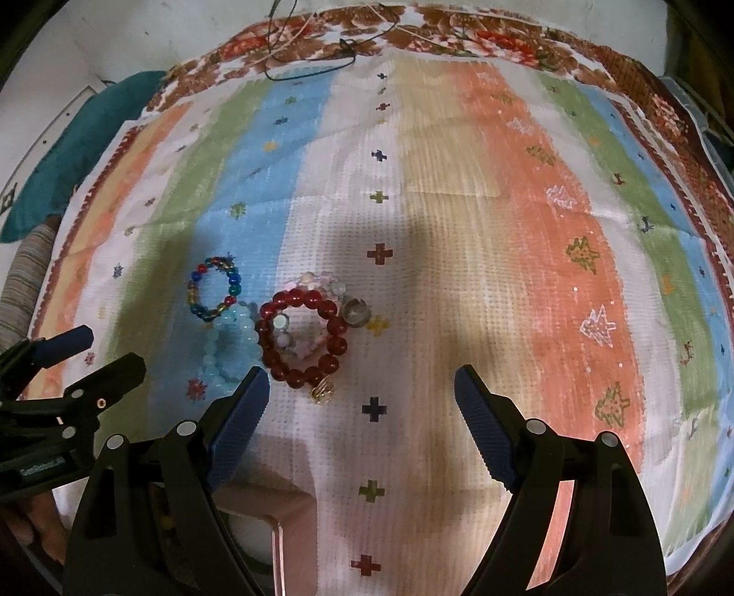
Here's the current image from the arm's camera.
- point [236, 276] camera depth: 22.7 centimeters
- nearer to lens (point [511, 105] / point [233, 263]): Point [233, 263]
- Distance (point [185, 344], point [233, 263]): 8.5 centimeters
